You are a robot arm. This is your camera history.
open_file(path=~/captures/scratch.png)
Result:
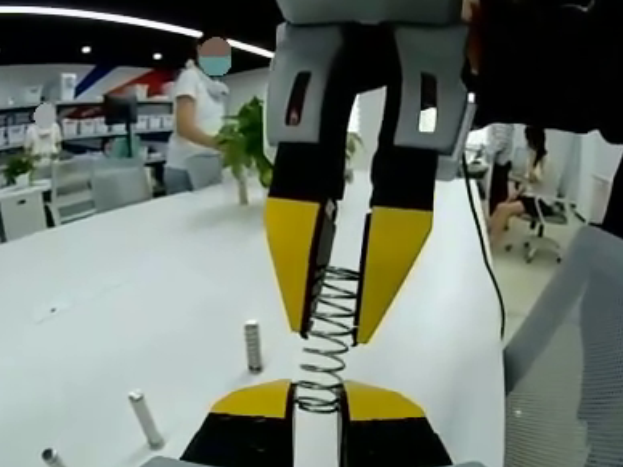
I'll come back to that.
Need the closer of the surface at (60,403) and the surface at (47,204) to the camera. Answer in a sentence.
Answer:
It looks like the surface at (60,403) is nearer.
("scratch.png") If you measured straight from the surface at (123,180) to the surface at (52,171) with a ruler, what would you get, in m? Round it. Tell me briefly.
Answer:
approx 0.7 meters
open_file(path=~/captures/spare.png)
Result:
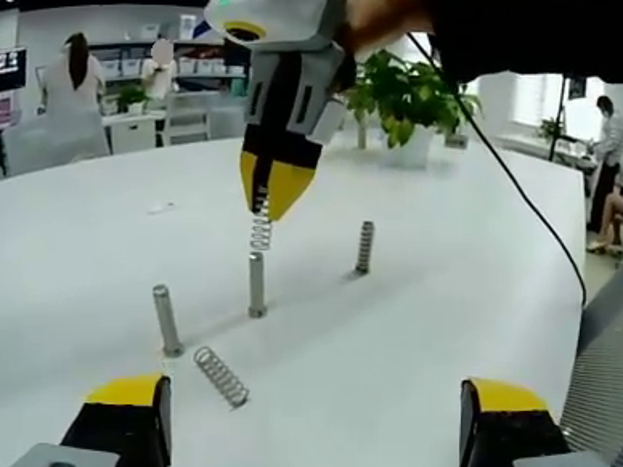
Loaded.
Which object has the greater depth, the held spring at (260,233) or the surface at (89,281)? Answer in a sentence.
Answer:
The surface at (89,281) is the more distant one.
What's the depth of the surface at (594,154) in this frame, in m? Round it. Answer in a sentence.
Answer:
It's 2.4 meters away.
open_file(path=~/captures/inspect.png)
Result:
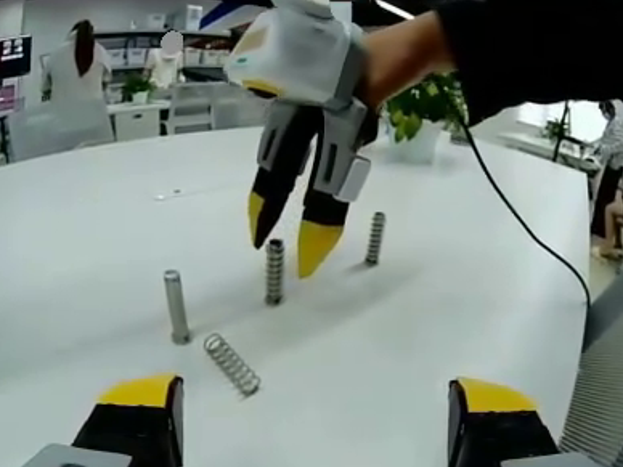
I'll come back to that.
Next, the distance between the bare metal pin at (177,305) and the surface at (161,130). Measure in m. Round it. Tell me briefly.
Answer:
Straight line: 3.0 meters.
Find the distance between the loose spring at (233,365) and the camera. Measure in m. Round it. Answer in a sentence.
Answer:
It's roughly 0.2 meters from the lens.
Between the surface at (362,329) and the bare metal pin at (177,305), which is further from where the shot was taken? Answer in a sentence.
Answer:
The surface at (362,329) is further away.
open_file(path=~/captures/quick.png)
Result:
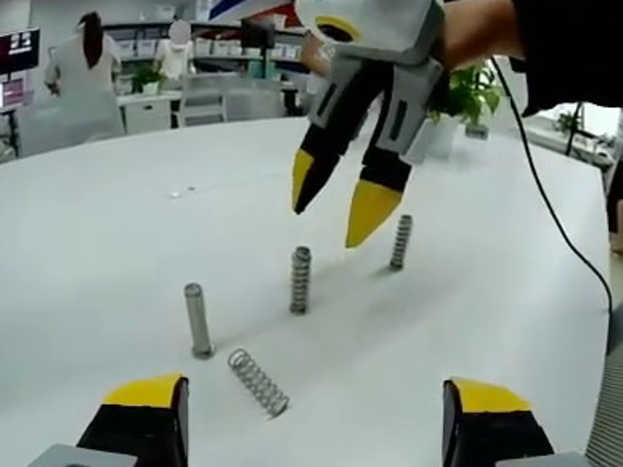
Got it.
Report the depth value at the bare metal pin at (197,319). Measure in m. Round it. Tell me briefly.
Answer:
Around 0.2 meters.
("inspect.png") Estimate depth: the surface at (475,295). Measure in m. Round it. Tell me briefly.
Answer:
Approximately 0.3 meters.
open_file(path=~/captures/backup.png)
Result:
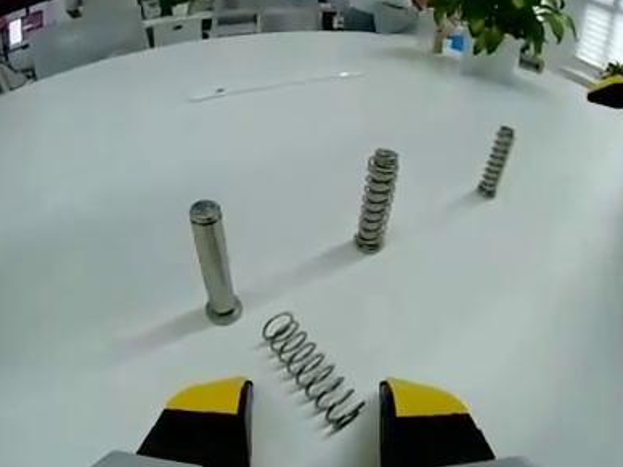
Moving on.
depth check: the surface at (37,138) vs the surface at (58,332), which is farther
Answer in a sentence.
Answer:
I think the surface at (37,138).
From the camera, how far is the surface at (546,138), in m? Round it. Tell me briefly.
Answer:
Estimated at 0.4 meters.
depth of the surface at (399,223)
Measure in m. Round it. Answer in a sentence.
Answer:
Its depth is about 0.2 meters.
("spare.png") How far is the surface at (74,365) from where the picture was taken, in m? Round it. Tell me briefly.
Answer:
About 0.2 meters from the camera.
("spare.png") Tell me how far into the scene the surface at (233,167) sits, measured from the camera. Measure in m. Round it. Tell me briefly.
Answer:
0.8 meters from the camera.
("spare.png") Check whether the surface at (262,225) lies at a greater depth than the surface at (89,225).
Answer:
nope
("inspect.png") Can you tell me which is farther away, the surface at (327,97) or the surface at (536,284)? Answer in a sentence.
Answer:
The more distant is the surface at (536,284).
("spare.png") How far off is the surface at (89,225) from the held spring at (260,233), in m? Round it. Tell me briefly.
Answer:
Straight line: 0.4 meters.
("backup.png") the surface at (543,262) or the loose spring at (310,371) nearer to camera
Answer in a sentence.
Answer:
The closer one is the loose spring at (310,371).
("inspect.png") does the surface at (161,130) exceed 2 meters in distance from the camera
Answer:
yep
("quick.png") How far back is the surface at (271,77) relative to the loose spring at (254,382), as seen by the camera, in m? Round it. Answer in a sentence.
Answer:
The surface at (271,77) is farther by 3.8 meters.
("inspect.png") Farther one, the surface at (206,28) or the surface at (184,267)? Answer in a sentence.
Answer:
The surface at (206,28) is further away.
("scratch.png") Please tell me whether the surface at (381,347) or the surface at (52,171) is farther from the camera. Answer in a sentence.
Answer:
The surface at (52,171) is further.
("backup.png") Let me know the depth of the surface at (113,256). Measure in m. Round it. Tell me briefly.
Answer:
0.2 meters, roughly.
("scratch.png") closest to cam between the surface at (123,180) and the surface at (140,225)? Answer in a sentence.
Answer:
The surface at (140,225) is closest.
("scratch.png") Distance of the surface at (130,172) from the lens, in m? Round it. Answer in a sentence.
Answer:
The camera is 2.6 meters from the surface at (130,172).
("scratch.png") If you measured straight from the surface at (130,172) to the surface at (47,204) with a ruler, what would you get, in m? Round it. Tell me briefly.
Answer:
Straight line: 0.8 meters.
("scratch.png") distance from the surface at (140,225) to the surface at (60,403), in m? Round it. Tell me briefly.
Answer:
About 0.7 meters apart.
